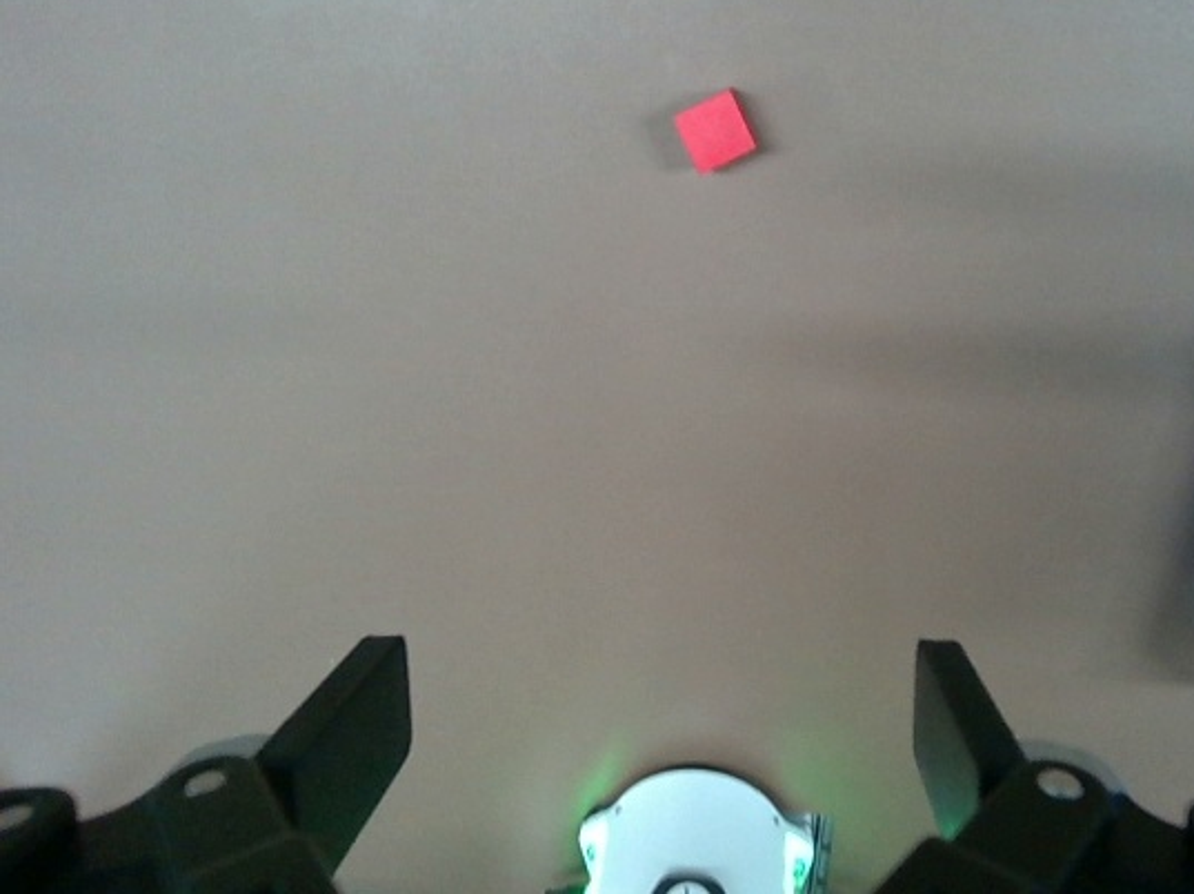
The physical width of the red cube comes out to 1.5 inches.
